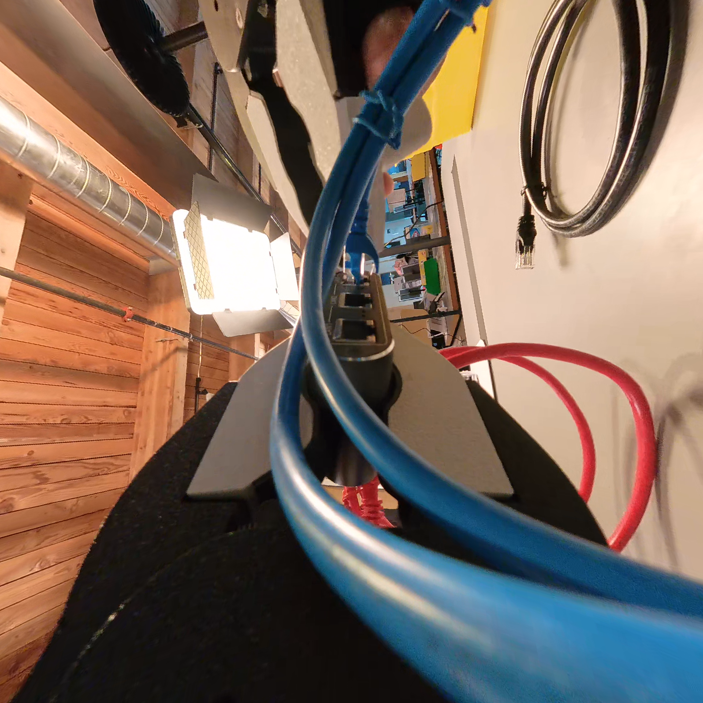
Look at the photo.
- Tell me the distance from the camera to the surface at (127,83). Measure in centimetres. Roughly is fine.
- 165cm
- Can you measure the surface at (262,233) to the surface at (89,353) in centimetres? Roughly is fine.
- 237cm
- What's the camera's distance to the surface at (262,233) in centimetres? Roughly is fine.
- 80cm
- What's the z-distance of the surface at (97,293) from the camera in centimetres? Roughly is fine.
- 239cm
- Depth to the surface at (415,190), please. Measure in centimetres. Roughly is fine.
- 486cm
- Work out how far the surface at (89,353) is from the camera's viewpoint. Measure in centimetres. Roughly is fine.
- 229cm
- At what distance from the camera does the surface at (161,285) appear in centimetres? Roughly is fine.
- 285cm
